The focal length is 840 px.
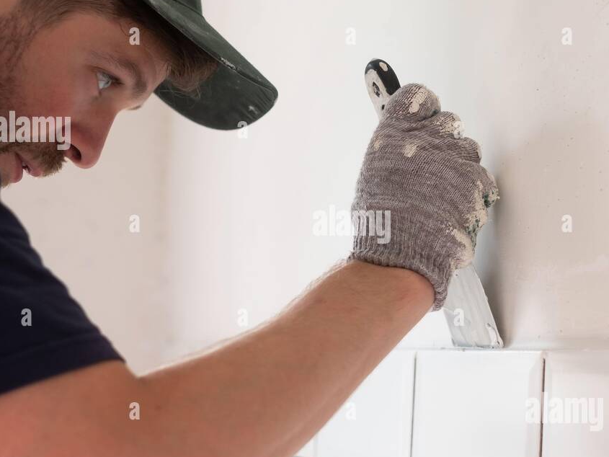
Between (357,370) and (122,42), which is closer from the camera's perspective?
(357,370)

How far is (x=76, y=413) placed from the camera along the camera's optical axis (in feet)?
1.48

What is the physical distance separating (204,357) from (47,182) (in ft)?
3.43

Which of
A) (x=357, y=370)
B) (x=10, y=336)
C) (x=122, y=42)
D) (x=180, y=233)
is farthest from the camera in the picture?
(x=180, y=233)

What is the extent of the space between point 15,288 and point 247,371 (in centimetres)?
15

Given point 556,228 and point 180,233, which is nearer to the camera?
point 556,228

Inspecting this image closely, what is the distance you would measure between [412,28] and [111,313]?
828mm

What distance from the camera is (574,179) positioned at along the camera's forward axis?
73cm

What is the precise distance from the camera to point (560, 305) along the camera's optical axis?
2.39 ft

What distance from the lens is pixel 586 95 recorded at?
28.4 inches

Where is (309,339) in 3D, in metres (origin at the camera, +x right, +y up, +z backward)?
(0.00, -0.08, -0.58)

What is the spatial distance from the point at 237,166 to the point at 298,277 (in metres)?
0.29

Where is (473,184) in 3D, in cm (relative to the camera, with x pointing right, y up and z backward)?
(15, 4, -74)

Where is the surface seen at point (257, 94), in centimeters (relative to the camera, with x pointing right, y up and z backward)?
(-5, 14, -92)

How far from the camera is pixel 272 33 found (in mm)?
1257

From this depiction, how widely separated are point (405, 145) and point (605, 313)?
0.72 feet

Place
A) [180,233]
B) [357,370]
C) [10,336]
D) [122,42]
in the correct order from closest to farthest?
[10,336] < [357,370] < [122,42] < [180,233]

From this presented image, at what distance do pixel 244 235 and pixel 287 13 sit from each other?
0.33 m

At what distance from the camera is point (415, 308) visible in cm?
67

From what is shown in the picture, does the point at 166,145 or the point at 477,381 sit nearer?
the point at 477,381

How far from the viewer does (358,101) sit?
1024mm

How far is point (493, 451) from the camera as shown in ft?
2.49

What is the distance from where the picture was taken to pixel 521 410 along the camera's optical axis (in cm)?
74
